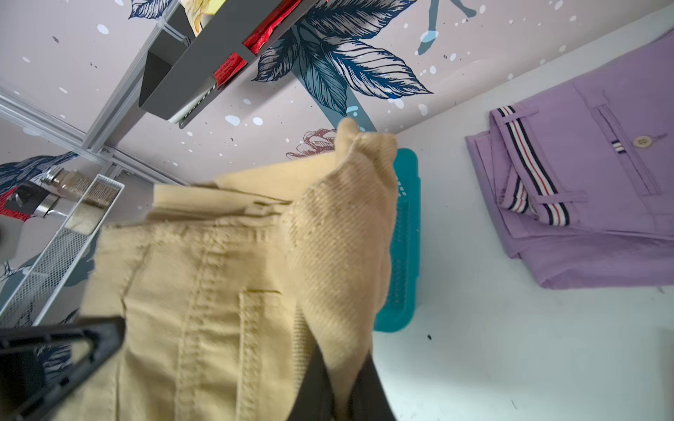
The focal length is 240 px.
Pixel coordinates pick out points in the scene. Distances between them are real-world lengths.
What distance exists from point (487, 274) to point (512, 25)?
1.324ft

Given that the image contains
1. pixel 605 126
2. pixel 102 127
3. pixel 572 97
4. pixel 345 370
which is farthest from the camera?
pixel 102 127

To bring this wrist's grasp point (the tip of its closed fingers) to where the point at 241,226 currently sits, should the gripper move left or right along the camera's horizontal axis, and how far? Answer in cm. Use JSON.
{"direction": "left", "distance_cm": 6.4}

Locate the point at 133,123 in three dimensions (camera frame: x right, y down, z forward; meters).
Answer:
(-0.527, -0.206, 0.610)

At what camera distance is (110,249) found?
151mm

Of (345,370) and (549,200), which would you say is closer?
(345,370)

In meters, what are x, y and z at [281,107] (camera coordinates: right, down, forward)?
(-0.132, -0.223, 0.561)

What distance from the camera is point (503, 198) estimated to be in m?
0.348

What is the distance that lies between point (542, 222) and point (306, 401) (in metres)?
0.362

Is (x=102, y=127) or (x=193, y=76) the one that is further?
(x=102, y=127)

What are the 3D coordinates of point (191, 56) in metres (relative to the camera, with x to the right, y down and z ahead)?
(-0.184, -0.178, 0.296)

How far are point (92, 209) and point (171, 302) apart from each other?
0.631 metres

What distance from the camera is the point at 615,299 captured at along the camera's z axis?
261 millimetres

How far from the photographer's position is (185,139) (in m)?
0.647

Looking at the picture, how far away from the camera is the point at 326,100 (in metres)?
0.540

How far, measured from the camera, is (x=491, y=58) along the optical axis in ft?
1.485

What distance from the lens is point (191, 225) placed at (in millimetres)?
152

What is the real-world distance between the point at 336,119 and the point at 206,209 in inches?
18.41

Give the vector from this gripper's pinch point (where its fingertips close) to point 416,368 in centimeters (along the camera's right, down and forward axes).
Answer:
(11.2, 16.3, 24.2)

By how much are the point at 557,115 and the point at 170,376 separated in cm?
52.0

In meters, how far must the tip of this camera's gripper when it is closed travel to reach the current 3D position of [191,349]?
0.089

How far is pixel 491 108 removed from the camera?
17.97 inches

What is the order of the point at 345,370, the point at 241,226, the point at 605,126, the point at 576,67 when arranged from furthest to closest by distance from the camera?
the point at 576,67 > the point at 605,126 > the point at 241,226 > the point at 345,370

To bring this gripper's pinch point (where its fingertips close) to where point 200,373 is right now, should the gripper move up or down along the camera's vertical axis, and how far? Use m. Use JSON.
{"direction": "down", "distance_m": 0.031}

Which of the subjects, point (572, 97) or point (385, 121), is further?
point (385, 121)

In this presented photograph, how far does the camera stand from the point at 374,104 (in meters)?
0.542

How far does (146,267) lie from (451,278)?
371mm
